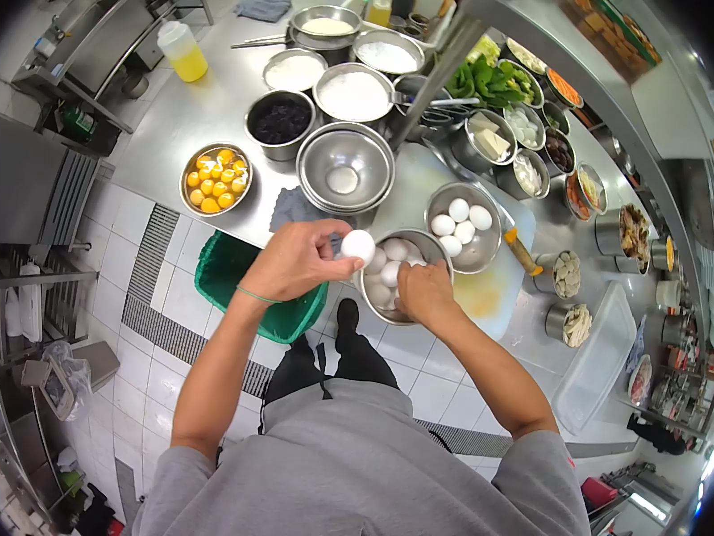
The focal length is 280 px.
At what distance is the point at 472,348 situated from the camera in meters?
0.341

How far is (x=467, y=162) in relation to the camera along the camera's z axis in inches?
22.93

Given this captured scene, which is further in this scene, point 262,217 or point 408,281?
point 262,217

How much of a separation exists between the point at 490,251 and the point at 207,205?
0.576 m

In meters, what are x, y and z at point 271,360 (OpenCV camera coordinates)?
(-0.491, 0.529, 1.457)

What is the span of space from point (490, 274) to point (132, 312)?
5.987 ft

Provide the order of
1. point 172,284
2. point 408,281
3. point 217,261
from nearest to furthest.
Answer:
point 408,281, point 217,261, point 172,284

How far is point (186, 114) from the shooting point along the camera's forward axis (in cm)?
51.1

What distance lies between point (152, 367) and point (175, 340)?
272 millimetres

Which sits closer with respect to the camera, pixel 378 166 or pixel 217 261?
pixel 378 166

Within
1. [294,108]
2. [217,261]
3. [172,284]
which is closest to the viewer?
[294,108]

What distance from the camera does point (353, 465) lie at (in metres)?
0.249

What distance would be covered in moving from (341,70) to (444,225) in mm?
392

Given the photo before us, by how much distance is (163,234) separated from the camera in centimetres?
131.9

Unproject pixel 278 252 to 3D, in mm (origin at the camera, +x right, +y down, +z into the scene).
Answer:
(-82, -17, 280)

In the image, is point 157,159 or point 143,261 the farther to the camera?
point 143,261

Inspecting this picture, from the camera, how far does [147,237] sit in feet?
4.191

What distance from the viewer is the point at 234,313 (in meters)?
0.266

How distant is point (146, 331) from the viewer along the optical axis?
1.264m

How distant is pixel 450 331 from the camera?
35.4 centimetres

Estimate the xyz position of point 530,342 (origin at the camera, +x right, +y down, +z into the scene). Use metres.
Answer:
(0.485, 0.200, 0.631)

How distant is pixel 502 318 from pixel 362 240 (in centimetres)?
46.1

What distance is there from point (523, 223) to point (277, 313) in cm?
79.7
